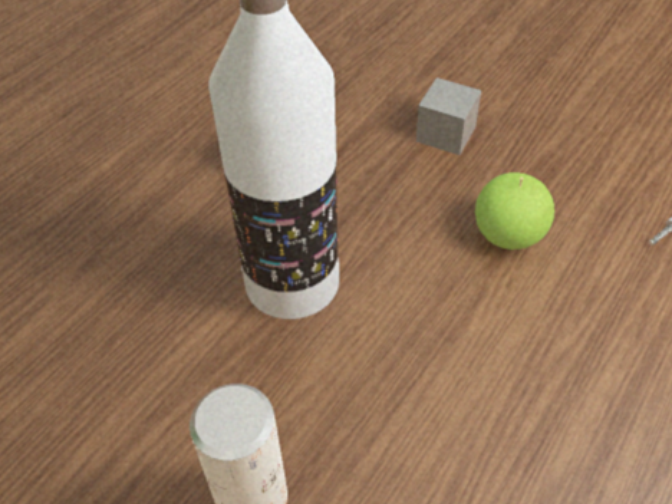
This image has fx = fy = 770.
Query: Next: the can at (240,455) or the block at (447,115), which is closer to the camera? Answer in a sentence.
Result: Measured from the camera, the closer of the can at (240,455) and the block at (447,115) is the can.
Query: Next: the surface at (371,362) or the bottle at (277,151), which is closer to the camera? Answer in a sentence.
Result: Measured from the camera, the closer of the surface at (371,362) and the bottle at (277,151) is the bottle at (277,151).
Query: Next: the surface at (63,36) or the surface at (55,372), which is closer to the camera? Answer in a sentence.
Result: Measured from the camera, the closer of the surface at (63,36) and the surface at (55,372) is the surface at (55,372).
Query: Next: the surface at (236,147) or the surface at (328,246), which is closer to the camera? Answer in a sentence.
Result: Measured from the camera, the closer of the surface at (236,147) and the surface at (328,246) is the surface at (236,147).
Query: What distance separates the surface at (256,170) from the camera? Answer in a sentence.
Result: Relative to the camera, the surface at (256,170) sits at a depth of 55.3 centimetres.
Query: The surface at (262,468) — depth? Answer in a sentence.
Result: Seen from the camera, the surface at (262,468) lies at a depth of 49.8 centimetres.
